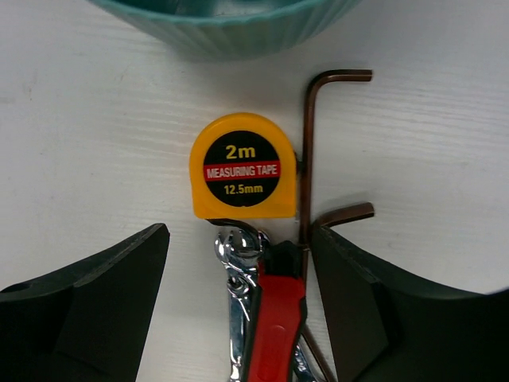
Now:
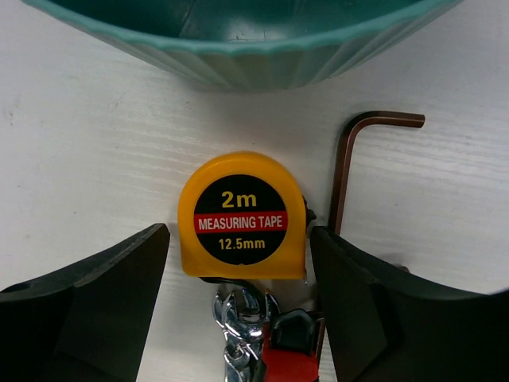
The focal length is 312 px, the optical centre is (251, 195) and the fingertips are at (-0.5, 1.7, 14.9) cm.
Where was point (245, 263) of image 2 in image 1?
[246, 205]
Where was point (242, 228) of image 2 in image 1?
[243, 175]
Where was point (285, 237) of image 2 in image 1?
[278, 182]
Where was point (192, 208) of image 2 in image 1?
[202, 161]
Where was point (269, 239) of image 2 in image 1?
[266, 185]
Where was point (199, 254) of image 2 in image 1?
[208, 199]
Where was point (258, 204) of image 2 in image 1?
[257, 155]
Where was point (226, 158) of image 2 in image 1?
[226, 118]
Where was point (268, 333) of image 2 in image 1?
[262, 264]
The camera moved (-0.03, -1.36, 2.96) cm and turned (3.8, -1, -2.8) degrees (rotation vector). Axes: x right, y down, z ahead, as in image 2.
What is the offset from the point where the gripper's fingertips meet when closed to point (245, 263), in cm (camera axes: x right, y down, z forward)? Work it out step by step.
In image 1: (246, 205)
Lens distortion: small
Corrected for the turn = (246, 205) rotated by (-3.8, 1, 2.8) degrees = (250, 226)
Shift in y = 226 - 263 = -37 px
Pixels from centre = 226 - 195 = 31 px
Depth = (focal length * move down - pixels from centre * move ahead) / shift = (312 * (-1.36) - 31 * 2.96) / (-37) = (-424.32 - 91.76) / (-37) = -516.08 / (-37) = 13.9 cm
Right of the camera = (x - centre x) * depth / focal length = (245 - 251) * 13.9 / 312 = -0.3 cm
Down from the camera = (y - centre y) * depth / focal length = (263 - 195) * 13.9 / 312 = 3.0 cm
Offset = (right, down, depth) - fingertips = (-0.3, 3.0, 13.9) - (-0.5, 1.7, 14.9) = (0.2, 1.3, -1.0) cm
If I closed now, would that point be between the fingertips? yes
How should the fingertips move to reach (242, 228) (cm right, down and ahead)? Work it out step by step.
In image 1: (243, 175)
Lens distortion: small
Corrected for the turn = (243, 175) rotated by (-3.8, 1, 2.8) degrees = (249, 195)
Shift in y = 195 - 228 = -33 px
Pixels from centre = 195 - 195 = 0 px
Depth = (focal length * move down - pixels from centre * move ahead) / shift = (312 * (-1.36) - 0 * 2.96) / (-33) = (-424.32 - 0) / (-33) = -424.32 / (-33) = 12.9 cm
Right of the camera = (x - centre x) * depth / focal length = (242 - 251) * 12.9 / 312 = -0.4 cm
Down from the camera = (y - centre y) * depth / focal length = (228 - 195) * 12.9 / 312 = 1.4 cm
Offset = (right, down, depth) - fingertips = (-0.4, 1.4, 12.9) - (-0.5, 1.7, 14.9) = (0.1, -0.3, -2.0) cm
If I closed now, would that point be between the fingertips? no
